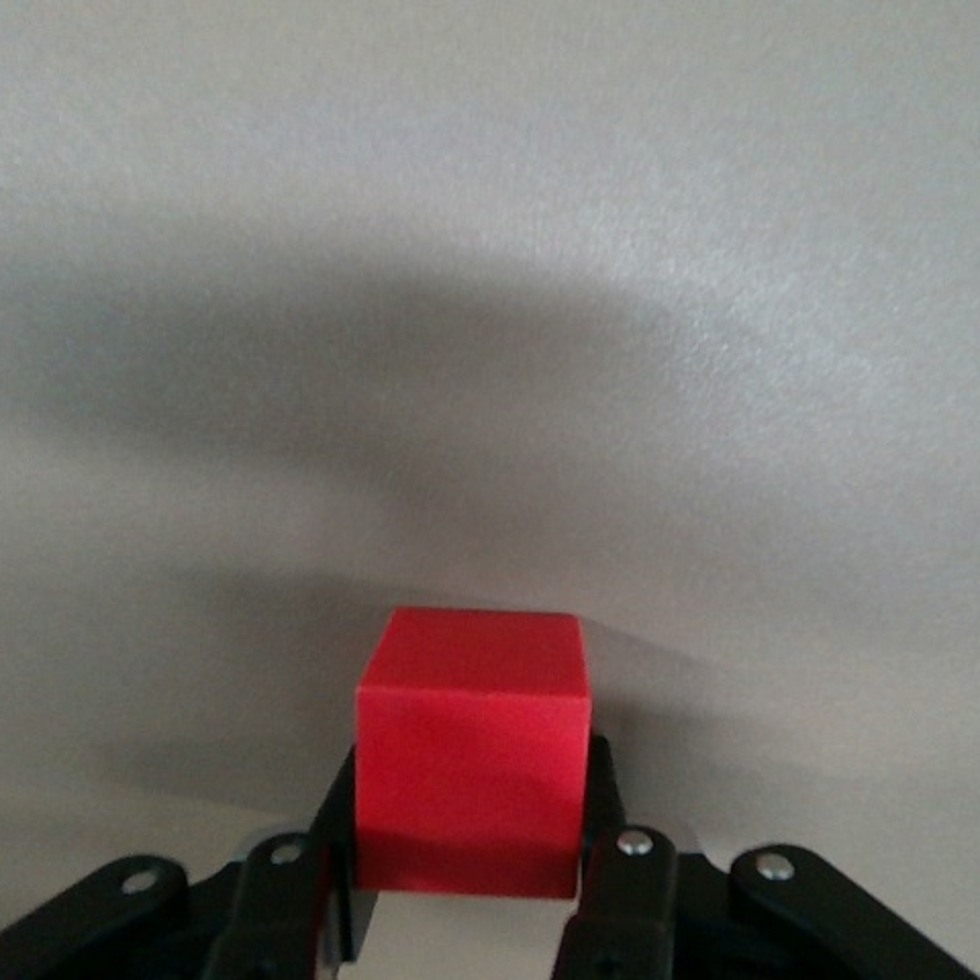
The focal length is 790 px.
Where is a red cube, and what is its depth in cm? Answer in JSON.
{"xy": [474, 699], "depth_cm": 11.7}
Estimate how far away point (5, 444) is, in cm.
14.0
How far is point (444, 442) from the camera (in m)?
0.140
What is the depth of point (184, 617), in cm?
14.7
